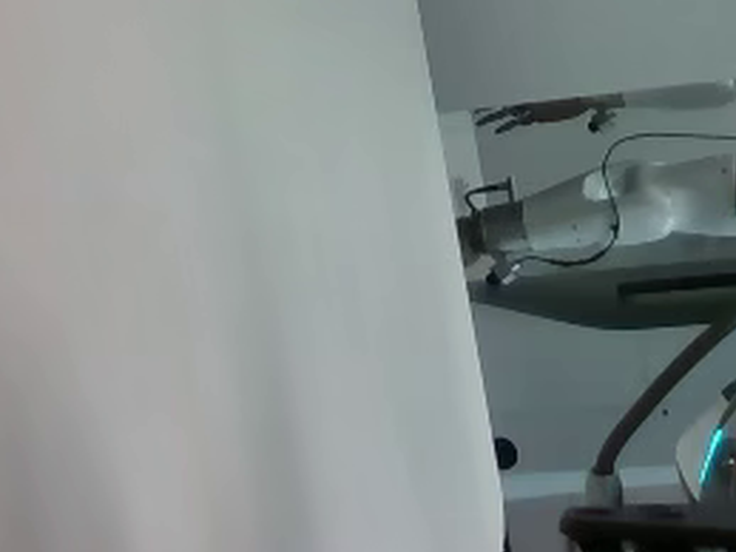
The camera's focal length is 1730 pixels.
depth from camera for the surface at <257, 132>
594mm from the camera.
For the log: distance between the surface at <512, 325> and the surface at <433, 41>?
approx 1394mm
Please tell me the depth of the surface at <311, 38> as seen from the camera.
The camera is 644mm from the surface at <311, 38>.
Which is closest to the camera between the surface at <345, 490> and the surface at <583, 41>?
the surface at <345, 490>
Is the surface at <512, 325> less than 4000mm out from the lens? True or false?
true
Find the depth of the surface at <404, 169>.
Looks like 728mm.
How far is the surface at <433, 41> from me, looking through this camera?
Around 827mm.
